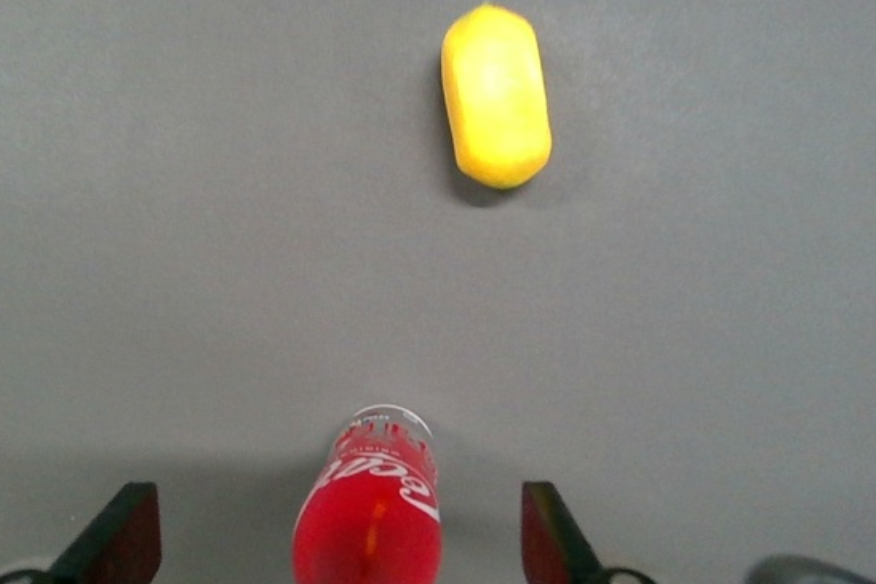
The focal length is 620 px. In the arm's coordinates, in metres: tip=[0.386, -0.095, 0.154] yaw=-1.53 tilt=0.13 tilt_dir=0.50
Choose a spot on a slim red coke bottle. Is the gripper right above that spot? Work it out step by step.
Slim red coke bottle: at (368, 538)
Spot straight below the gripper: (374, 379)
Gap right in the picture ≈ 0.006 m
Gap up in the picture ≈ -0.024 m
Picture right, in the arm's axes = (cos(yaw), sin(yaw)) = (cos(-1.53), sin(-1.53)) = (0.041, -0.999)
Picture up, in the arm's axes = (-sin(yaw), cos(yaw)) = (0.999, 0.041)
Move = gap right × picture right + gap up × picture up = 0.006 × (0.041, -0.999) + (-0.024) × (0.999, 0.041) = (-0.024, -0.007) m
Goal = tip + move = (0.386, -0.095) + (-0.024, -0.007) = (0.362, -0.102) m
Length of the move = √((-0.024)² + (-0.007)²) = 0.025 m
Lined up (within 0.02 m)? 0.025 ≥ 0.02, so no
